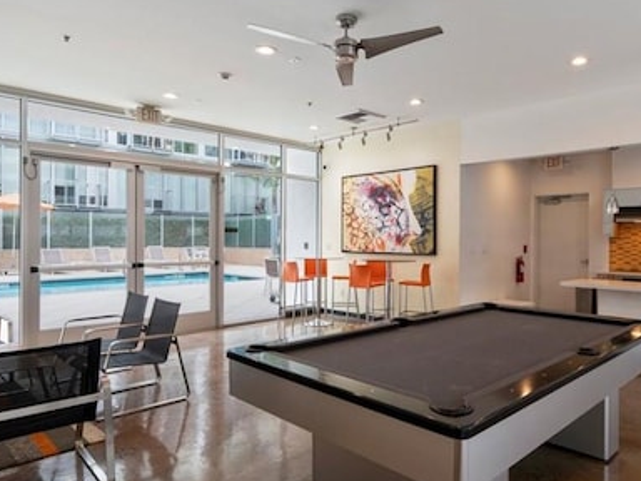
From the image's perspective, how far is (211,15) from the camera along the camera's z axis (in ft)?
12.2

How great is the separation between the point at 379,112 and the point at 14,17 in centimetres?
404

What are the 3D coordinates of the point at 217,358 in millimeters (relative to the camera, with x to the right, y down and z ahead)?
(-1156, 1363, 5732)

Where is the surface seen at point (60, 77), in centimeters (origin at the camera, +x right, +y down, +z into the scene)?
(-275, -176, 542)

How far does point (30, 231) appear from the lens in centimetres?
601

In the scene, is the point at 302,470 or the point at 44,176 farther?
the point at 44,176

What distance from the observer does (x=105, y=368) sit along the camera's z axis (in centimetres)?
389

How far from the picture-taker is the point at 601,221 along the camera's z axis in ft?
20.9

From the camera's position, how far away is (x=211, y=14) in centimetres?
368

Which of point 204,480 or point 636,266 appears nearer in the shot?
point 204,480

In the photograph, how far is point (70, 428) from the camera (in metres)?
3.89

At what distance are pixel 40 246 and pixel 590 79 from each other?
258 inches

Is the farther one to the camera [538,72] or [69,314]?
[69,314]

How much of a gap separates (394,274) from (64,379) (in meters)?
5.42

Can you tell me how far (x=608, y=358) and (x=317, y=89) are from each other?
4.22 m

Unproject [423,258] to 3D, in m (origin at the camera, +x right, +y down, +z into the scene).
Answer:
(1.63, 0.27, 7.25)

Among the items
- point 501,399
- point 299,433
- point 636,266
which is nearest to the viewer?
point 501,399

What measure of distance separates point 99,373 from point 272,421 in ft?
4.44

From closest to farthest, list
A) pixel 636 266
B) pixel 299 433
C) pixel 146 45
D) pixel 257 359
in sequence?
pixel 257 359, pixel 299 433, pixel 146 45, pixel 636 266

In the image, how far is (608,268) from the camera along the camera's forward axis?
6.32m

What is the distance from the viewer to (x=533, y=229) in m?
7.59

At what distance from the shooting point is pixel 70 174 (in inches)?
249

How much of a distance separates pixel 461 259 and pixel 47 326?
17.8ft
